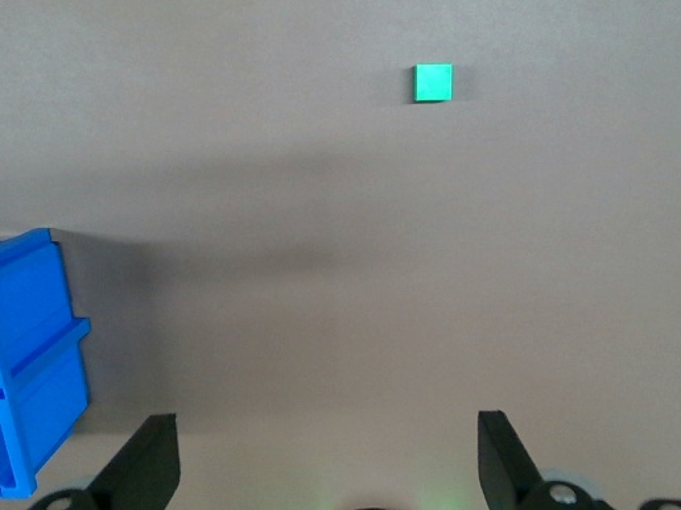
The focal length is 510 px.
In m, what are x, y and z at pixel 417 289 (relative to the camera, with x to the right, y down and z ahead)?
(0.091, 0.040, 0.597)

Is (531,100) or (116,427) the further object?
(116,427)

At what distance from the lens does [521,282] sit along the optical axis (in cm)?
58.4

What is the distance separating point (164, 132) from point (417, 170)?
0.280 metres

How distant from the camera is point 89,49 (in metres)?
0.537

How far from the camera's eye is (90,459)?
71.6 cm

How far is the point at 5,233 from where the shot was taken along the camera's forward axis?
0.615 meters

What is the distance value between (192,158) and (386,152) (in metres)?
0.214

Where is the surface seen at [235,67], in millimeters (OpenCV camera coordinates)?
(-110, -196, 531)

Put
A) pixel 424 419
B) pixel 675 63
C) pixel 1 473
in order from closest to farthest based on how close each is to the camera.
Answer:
pixel 675 63 → pixel 1 473 → pixel 424 419

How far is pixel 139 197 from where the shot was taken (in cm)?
58.7

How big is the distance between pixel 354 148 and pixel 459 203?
131mm

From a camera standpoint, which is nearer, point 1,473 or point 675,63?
point 675,63

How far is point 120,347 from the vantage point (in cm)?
65.4

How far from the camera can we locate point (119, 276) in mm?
622

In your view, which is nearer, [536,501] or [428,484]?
[536,501]

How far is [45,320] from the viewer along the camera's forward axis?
1.894ft

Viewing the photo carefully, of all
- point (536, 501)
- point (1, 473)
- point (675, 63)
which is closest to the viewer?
point (536, 501)

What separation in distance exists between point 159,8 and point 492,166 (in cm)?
38.5

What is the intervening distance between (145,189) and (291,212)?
16.7cm

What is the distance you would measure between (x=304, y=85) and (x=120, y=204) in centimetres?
25.3

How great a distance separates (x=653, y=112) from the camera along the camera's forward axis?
51.0 cm

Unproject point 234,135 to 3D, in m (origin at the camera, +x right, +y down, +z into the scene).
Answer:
(-0.115, -0.131, 0.555)
